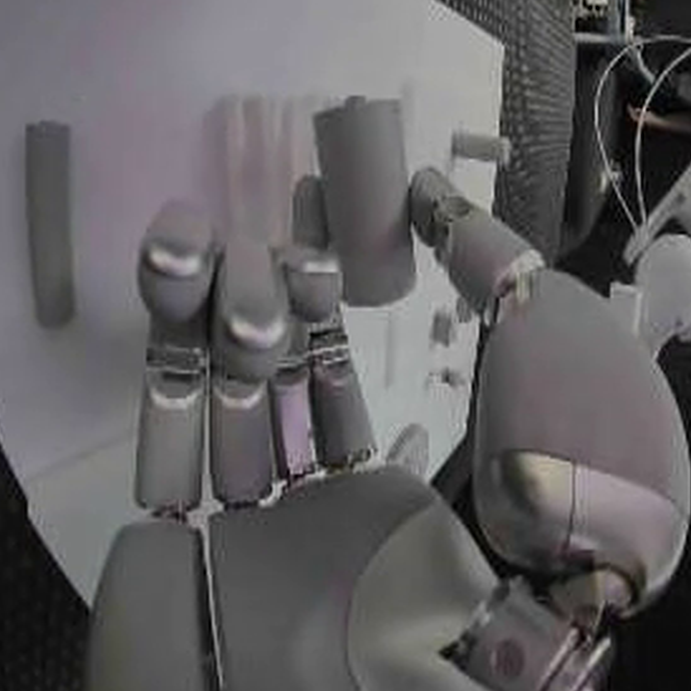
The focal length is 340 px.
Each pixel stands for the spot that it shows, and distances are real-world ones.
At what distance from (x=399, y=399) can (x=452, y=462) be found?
0.197 meters

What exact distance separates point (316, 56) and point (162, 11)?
0.074 metres

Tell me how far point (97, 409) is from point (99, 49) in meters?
0.108

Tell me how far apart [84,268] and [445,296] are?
25.4 cm

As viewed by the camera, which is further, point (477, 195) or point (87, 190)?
point (477, 195)

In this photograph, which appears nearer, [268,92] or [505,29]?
[268,92]

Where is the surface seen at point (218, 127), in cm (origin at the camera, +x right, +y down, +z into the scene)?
(-5.3, -6.8, 12.0)

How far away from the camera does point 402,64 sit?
170 millimetres

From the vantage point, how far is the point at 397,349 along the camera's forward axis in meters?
0.257

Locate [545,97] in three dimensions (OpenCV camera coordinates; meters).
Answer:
(0.272, -0.263, 0.352)

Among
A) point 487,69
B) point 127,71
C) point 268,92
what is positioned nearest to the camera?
point 127,71

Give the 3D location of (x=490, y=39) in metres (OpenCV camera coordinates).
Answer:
(0.128, -0.216, 0.229)

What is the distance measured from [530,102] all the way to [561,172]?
8.60 inches

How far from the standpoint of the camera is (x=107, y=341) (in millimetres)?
115

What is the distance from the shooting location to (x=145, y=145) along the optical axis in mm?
104

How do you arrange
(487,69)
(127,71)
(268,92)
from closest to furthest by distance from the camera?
(127,71) → (268,92) → (487,69)

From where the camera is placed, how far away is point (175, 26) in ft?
0.308

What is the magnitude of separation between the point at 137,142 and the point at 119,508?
0.125m

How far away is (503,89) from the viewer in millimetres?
268

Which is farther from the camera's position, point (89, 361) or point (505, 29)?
point (505, 29)

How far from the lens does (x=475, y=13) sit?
209mm

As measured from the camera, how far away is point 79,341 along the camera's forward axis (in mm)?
108

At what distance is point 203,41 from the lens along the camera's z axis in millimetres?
103
